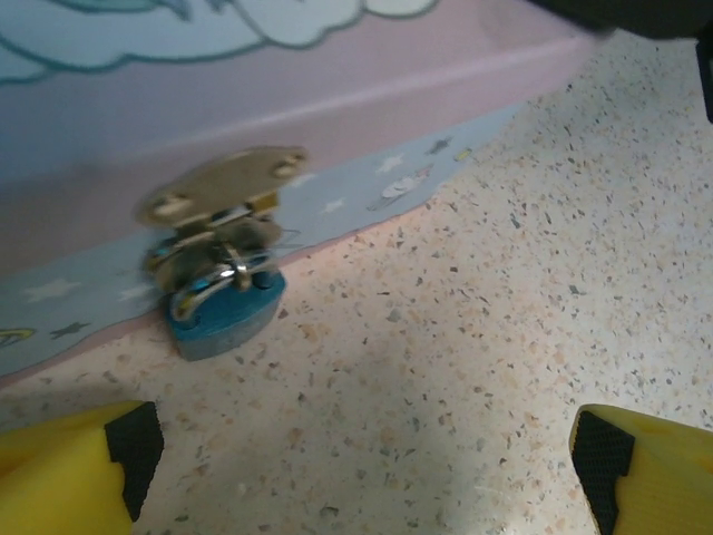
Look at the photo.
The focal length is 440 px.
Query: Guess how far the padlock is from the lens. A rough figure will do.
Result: approx. 9 cm
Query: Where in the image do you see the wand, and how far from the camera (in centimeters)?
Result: I don't see any wand in this image.
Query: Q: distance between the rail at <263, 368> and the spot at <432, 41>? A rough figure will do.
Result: I can't tell, because I don't see any rail.
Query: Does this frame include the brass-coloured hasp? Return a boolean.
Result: true
